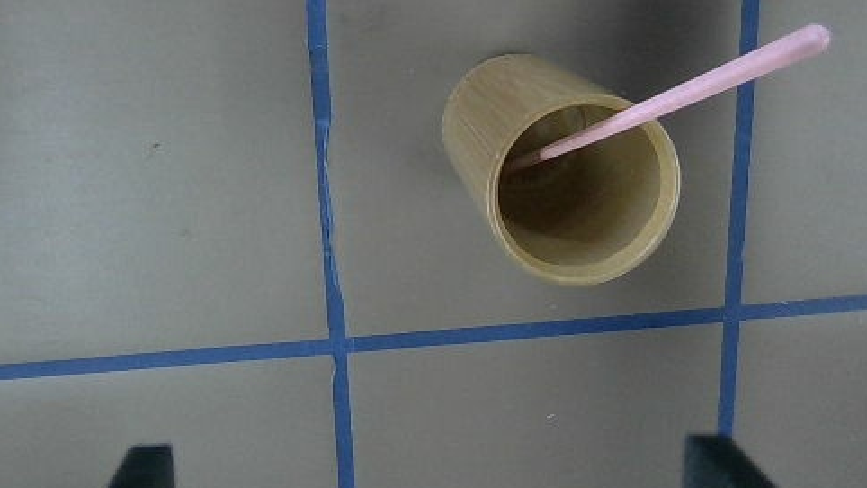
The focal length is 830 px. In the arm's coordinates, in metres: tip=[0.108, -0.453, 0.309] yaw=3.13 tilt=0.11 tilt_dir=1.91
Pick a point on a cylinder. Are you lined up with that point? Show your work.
Cylinder: pixel (580, 216)
Where the gripper would land: (364, 152)
Gap right in the picture ~ 0.103 m
Gap up in the picture ~ -0.021 m
Picture right, in the arm's axes = (cos(yaw), sin(yaw)) = (cos(3.13), sin(3.13)) = (-1.000, 0.012)
Picture up, in the arm's axes = (-sin(yaw), cos(yaw)) = (-0.012, -1.000)
Move = gap right * picture right + gap up * picture up = 0.103 * (-1.000, 0.012) + (-0.021) * (-0.012, -1.000) = (-0.103, 0.022) m
Target = tip + move = (0.108, -0.453) + (-0.103, 0.022) = (0.005, -0.431) m
Distance to move = sqrt((-0.103)**2 + 0.022**2) = 0.105 m
Lined up (within 0.02 m)? 0.105 >= 0.02, so no
